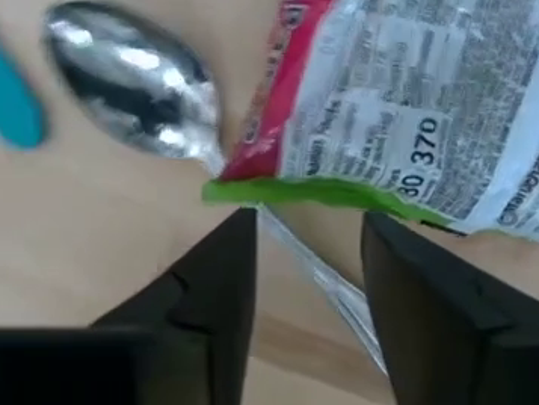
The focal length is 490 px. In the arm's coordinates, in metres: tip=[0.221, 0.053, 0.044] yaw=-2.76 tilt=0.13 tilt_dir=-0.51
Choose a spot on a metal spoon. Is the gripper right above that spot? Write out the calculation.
Metal spoon: at (136, 76)
Going straight down, the gripper lands at: (312, 186)
Error right in the image: about -0.053 m
Error up in the image: about 0.030 m
Image right, in the arm's axes = (cos(yaw), sin(yaw)) = (cos(-2.76), sin(-2.76)) = (-0.928, -0.372)
Image up, in the arm's axes = (-sin(yaw), cos(yaw)) = (0.372, -0.928)
Move = error right * image right + error up * image up = -0.053 * (-0.928, -0.372) + 0.030 * (0.372, -0.928) = (0.060, -0.008) m
New position = tip + move = (0.221, 0.053) + (0.060, -0.008) = (0.281, 0.045) m
Distance to move = sqrt(0.060^2 + (-0.008)^2) = 0.061 m
Lined up (within 0.02 m)? 0.061 >= 0.02, so no
